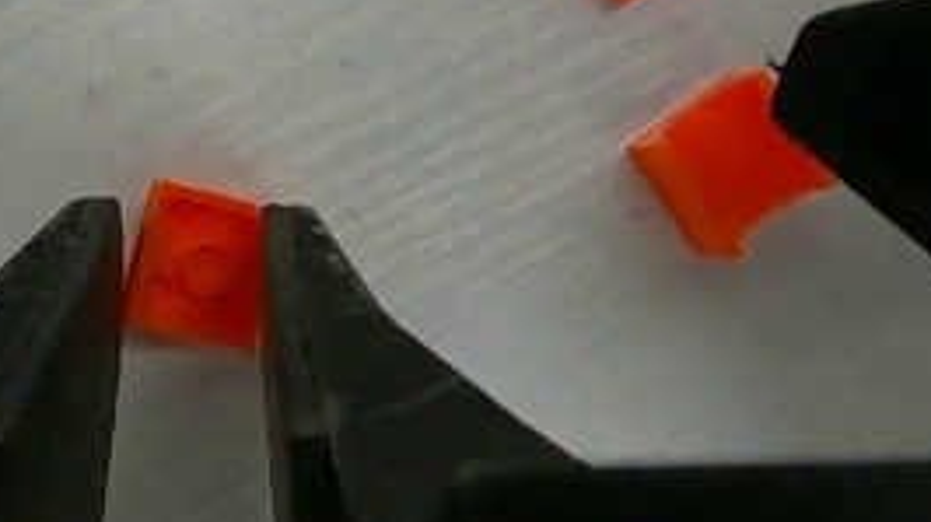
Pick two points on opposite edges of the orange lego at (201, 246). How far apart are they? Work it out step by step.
Physical size: about 1.7 cm
Opposite edges: (191, 346), (208, 189)
Apparent size = sqrt((208 - 191)^2 + (346 - 189)^2) = 158 px
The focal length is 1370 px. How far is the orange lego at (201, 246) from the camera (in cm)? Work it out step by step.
Distance = focal length * physical size / apparent size = 1370 * 1.7 / 158 = 14.7 cm
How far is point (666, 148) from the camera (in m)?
0.16
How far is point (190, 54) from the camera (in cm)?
15.7
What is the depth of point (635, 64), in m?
0.16
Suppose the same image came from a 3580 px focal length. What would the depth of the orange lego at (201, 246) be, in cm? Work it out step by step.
Distance = focal length * physical size / apparent size = 3580 * 1.7 / 158 = 38.5 cm
